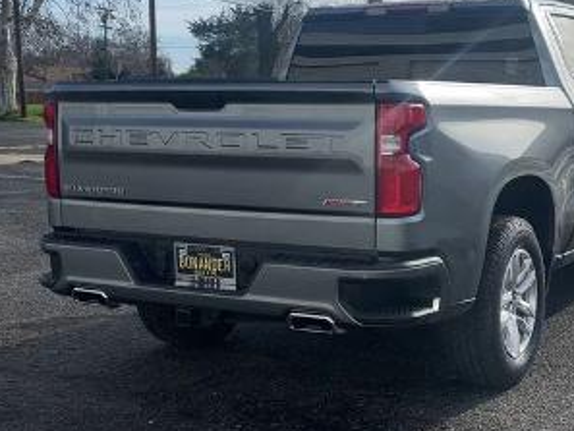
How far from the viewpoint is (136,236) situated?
4.79m

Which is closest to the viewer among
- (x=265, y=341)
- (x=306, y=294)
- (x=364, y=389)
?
(x=306, y=294)

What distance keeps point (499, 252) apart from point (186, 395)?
1619 millimetres

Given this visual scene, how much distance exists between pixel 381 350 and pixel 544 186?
4.11ft

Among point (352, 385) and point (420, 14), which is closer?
point (352, 385)

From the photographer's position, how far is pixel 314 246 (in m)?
4.32

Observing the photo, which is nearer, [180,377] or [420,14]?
[180,377]

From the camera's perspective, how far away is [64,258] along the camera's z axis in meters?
4.96

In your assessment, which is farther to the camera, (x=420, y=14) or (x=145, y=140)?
(x=420, y=14)

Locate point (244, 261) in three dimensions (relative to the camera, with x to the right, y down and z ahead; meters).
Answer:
(-0.18, 0.20, 4.45)

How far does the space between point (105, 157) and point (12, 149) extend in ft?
70.2

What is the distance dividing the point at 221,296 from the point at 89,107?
1131 millimetres

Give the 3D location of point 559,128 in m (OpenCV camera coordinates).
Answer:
(1.44, -0.46, 5.43)

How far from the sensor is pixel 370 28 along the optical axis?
6.52 m

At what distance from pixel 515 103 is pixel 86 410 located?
96.6 inches

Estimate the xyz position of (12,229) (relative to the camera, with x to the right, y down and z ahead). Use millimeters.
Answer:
(-2798, 133, 10950)

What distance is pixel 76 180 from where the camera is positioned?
16.4 feet

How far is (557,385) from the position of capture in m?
5.02

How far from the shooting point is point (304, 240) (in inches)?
170

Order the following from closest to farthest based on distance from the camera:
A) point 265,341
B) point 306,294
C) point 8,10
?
point 306,294
point 265,341
point 8,10

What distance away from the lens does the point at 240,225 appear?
4457mm

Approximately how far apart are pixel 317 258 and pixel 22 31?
184 ft

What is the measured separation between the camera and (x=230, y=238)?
14.7ft
